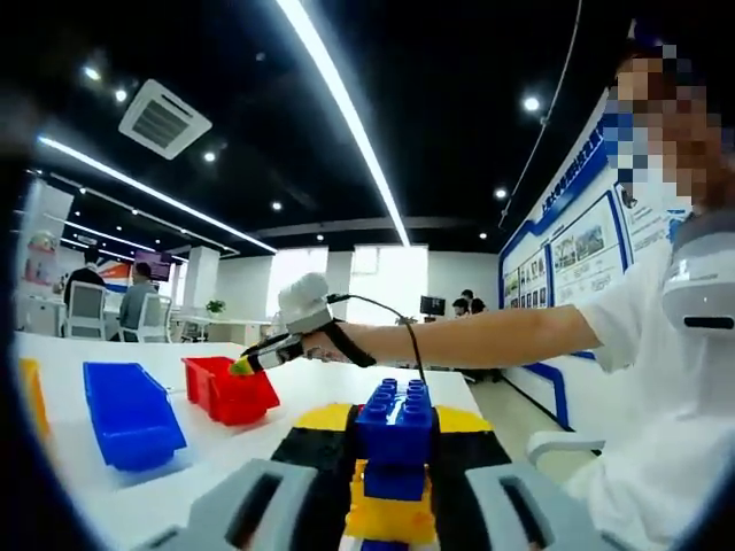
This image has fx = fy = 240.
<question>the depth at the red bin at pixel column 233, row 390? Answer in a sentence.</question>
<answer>The camera is separated from the red bin at pixel column 233, row 390 by 32.3 cm.</answer>
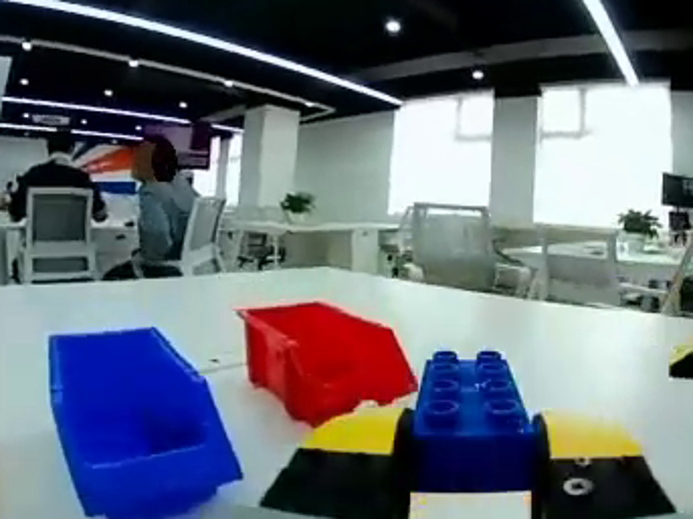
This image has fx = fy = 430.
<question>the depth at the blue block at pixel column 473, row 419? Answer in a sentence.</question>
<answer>The camera is separated from the blue block at pixel column 473, row 419 by 10.3 cm.</answer>
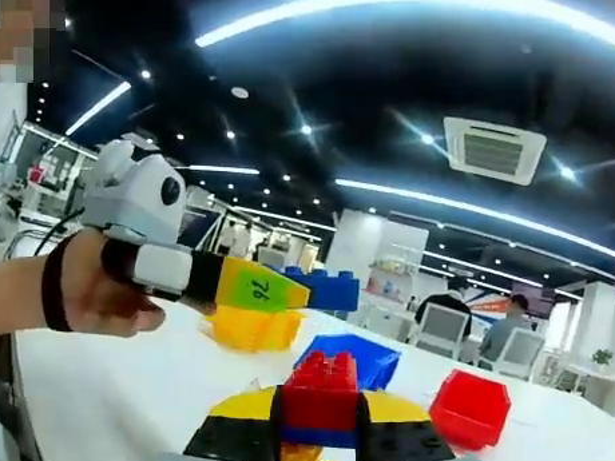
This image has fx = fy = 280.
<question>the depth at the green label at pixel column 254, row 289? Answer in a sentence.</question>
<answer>The camera is separated from the green label at pixel column 254, row 289 by 14.2 cm.</answer>
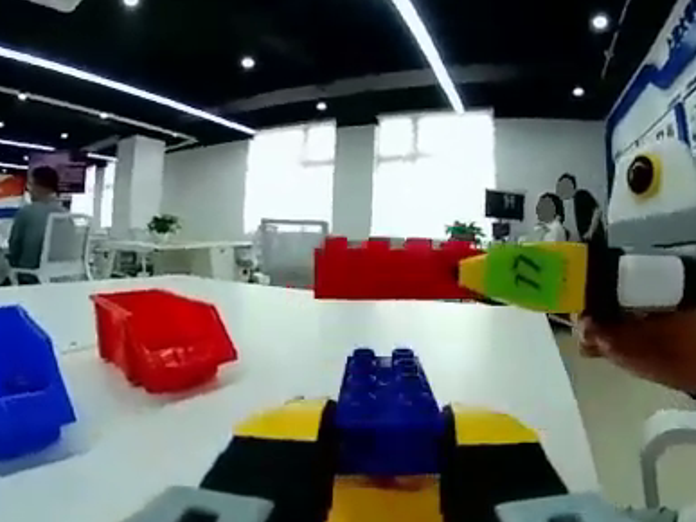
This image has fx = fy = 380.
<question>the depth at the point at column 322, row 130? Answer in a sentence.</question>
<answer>The camera is separated from the point at column 322, row 130 by 520.9 cm.</answer>
